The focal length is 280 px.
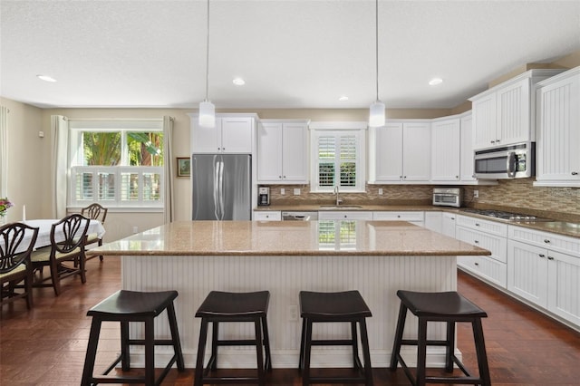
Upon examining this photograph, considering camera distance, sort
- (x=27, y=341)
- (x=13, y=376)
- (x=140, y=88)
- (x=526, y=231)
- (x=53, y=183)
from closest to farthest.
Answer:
1. (x=13, y=376)
2. (x=27, y=341)
3. (x=526, y=231)
4. (x=140, y=88)
5. (x=53, y=183)

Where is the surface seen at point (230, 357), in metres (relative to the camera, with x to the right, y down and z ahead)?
(-0.40, 1.12, 1.90)

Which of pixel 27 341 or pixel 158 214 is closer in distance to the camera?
pixel 27 341

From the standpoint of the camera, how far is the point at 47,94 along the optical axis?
4.30 metres

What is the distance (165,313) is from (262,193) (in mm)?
3099

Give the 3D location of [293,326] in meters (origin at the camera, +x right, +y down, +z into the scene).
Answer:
(0.02, 0.92, 1.92)

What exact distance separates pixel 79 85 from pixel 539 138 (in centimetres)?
573

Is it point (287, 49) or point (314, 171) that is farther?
point (314, 171)

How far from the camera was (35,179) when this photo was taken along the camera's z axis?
195 inches

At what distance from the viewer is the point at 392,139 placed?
4.74 m

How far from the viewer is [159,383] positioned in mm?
1601

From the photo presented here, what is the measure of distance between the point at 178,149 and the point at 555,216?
5461mm

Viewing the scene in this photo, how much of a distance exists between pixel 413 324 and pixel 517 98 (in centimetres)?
286

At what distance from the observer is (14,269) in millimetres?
2742

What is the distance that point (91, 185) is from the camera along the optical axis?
518 cm

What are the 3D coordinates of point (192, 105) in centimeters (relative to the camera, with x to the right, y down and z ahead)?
(-171, -153, 491)

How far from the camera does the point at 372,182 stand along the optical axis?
4.84 metres

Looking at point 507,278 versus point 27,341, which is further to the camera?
point 507,278

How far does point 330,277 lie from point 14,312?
3.16 metres

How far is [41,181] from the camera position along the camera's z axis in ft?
16.6

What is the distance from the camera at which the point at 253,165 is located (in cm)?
444

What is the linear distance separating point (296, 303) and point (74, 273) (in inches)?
126

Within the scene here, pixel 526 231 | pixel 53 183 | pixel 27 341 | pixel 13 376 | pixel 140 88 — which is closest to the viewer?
pixel 13 376
